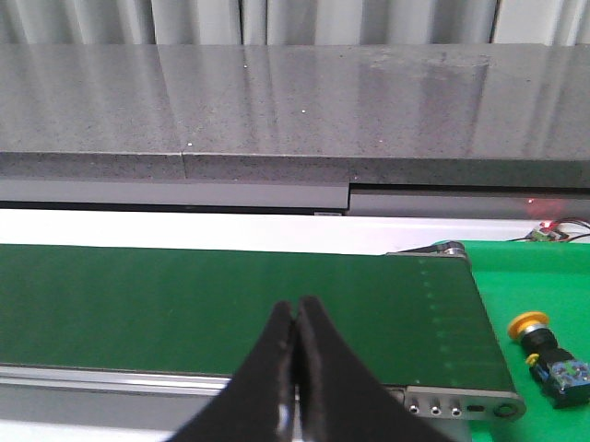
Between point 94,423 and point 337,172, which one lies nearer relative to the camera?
point 94,423

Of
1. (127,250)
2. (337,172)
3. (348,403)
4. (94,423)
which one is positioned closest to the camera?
(348,403)

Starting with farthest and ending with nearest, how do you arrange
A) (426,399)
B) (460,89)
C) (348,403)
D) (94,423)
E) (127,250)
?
(460,89)
(127,250)
(94,423)
(426,399)
(348,403)

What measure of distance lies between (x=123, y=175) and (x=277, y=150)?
0.213 metres

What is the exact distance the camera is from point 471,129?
2.095 feet

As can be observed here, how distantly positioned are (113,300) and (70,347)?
5.4 cm

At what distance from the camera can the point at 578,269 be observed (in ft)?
1.673

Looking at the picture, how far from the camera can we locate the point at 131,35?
3.761ft

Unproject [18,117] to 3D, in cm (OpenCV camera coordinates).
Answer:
(-42.6, -14.5, 71.5)

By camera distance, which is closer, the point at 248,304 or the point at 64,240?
the point at 248,304

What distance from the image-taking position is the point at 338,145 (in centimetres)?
60.7

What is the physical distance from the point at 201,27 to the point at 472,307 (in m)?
0.978

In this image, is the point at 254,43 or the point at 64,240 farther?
the point at 254,43

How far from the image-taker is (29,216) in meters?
0.643

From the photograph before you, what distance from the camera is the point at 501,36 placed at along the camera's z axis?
1.060 m

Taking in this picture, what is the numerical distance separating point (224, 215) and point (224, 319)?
277 millimetres

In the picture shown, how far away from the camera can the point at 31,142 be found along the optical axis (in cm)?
63.4

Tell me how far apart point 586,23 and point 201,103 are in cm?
89.4

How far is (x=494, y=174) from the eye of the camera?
56.9 cm

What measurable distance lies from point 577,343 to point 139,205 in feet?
1.816

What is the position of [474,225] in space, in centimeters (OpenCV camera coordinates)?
(24.2, 2.0, 60.7)

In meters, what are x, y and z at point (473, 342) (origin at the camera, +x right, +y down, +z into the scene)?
(0.139, 0.101, 0.351)

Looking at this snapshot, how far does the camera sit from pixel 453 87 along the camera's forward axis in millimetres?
798
